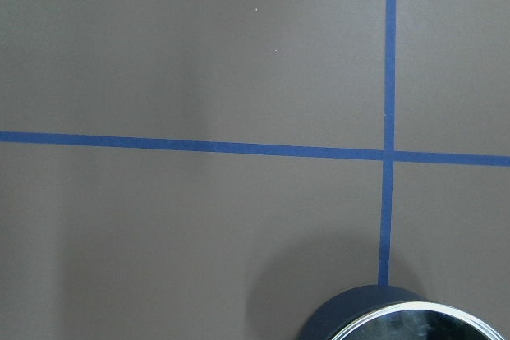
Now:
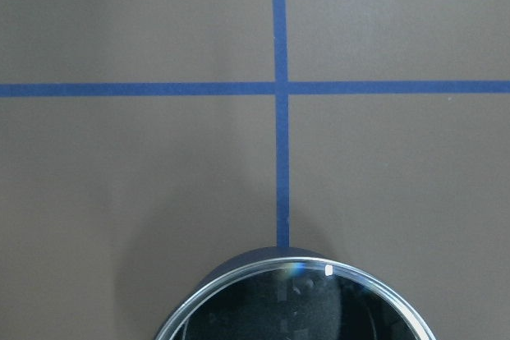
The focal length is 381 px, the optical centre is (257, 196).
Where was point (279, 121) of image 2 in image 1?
[385, 182]
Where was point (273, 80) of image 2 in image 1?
[382, 148]
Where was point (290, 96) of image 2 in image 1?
[395, 162]
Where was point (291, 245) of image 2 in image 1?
[389, 283]
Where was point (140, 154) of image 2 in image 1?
[272, 203]
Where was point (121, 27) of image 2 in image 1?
[263, 100]
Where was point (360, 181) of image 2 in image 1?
[447, 234]
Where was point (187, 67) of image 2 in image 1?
[314, 135]
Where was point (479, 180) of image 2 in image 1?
out of view
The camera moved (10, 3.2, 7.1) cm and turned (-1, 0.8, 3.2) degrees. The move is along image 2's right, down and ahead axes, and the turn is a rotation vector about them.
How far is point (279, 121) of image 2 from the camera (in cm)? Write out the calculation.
Match in image 1: (385, 182)
Lens distortion: small
With the camera's turn undone = (385, 182) rotated by (1, -0.8, -3.2) degrees = (378, 168)
Parallax in x = 378 - 279 = 99 px
Pixels from centre = 378 - 257 = 121 px
Depth = (focal length * move right - pixels from centre * move ahead) / parallax = (381 * 10 - 121 * 7.1) / 99 = (3810 - 859.1) / 99 = 2950.9 / 99 = 29.8 cm
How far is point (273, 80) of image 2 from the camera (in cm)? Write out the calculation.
Match in image 1: (382, 148)
Lens distortion: small
With the camera's turn undone = (382, 148) rotated by (1, -0.8, -3.2) degrees = (373, 135)
Parallax in x = 373 - 273 = 100 px
Pixels from centre = 373 - 257 = 116 px
Depth = (focal length * move right - pixels from centre * move ahead) / parallax = (381 * 10 - 116 * 7.1) / 100 = (3810 - 823.6) / 100 = 2986.4 / 100 = 29.9 cm
